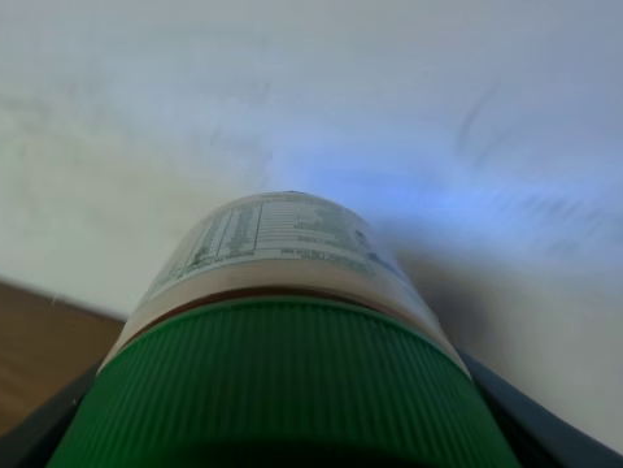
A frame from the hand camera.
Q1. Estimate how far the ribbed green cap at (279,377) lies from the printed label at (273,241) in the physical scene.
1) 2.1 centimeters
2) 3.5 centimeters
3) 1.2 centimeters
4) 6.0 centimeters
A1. 2

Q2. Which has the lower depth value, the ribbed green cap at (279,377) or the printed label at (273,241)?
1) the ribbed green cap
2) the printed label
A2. 1

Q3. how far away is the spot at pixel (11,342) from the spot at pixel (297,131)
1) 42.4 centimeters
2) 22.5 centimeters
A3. 2

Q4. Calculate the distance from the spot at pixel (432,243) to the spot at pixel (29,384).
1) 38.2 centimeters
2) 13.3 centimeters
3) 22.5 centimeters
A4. 3

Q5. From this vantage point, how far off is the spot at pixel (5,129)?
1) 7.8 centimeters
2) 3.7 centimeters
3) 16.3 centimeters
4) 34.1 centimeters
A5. 3

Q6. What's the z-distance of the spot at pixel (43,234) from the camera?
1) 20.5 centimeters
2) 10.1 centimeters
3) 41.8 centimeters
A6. 1

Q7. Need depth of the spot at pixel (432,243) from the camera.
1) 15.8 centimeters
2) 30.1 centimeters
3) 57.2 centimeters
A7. 1

